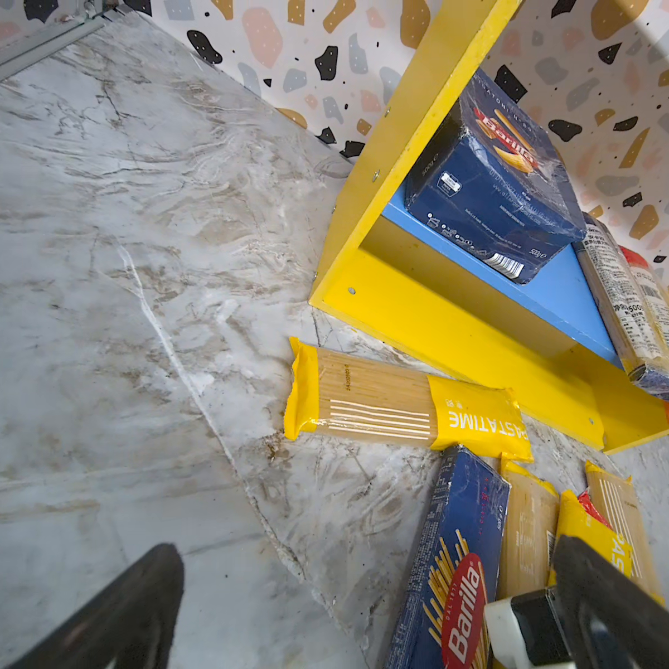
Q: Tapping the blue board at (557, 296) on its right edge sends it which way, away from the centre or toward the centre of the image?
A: toward the centre
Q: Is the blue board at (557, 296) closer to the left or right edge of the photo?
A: right
